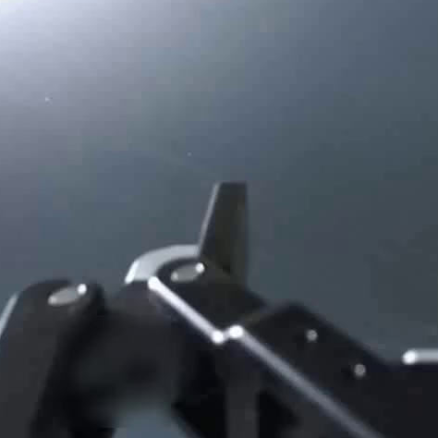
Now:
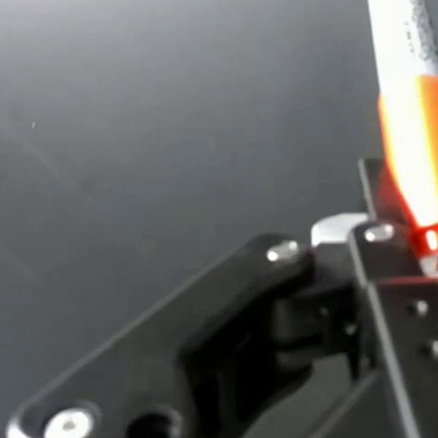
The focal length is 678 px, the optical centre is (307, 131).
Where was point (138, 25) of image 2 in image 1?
[229, 74]
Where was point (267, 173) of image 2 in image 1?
[341, 136]
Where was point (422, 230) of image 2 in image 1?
moved
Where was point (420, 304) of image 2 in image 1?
on the gripper
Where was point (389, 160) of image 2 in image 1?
moved
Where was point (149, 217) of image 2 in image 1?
[280, 186]
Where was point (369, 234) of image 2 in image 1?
on the gripper
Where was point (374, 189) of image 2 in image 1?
on the gripper
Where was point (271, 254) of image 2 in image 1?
on the gripper
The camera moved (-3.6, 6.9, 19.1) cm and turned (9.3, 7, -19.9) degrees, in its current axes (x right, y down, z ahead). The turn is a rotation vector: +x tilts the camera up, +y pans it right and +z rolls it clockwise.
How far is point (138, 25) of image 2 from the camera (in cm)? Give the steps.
Same point in image 1: (229, 74)
Lens distortion: small
With the camera's turn undone = (229, 74) rotated by (-9.3, -7, 19.9) degrees = (151, 144)
Parallax in y = 144 − 25 = 119 px
Pixels from centre = 144 − 131 = 13 px
Depth = (focal length × move down − pixels from centre × move ahead) ÷ parallax = (678 × 6.9 − 13 × 19.1) ÷ 119 = (4678.2 − 248.3) ÷ 119 = 4429.9 ÷ 119 = 37.2 cm
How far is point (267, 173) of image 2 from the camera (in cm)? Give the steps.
Same point in image 1: (341, 136)
Lens distortion: small
With the camera's turn undone = (341, 136) rotated by (-9.3, -7, 19.9) degrees = (236, 242)
Parallax in y = 242 − 173 = 69 px
Pixels from centre = 242 − 131 = 111 px
Depth = (focal length × move down − pixels from centre × move ahead) ÷ parallax = (678 × 6.9 − 111 × 19.1) ÷ 69 = (4678.2 − 2120.1) ÷ 69 = 2558.1 ÷ 69 = 37.1 cm
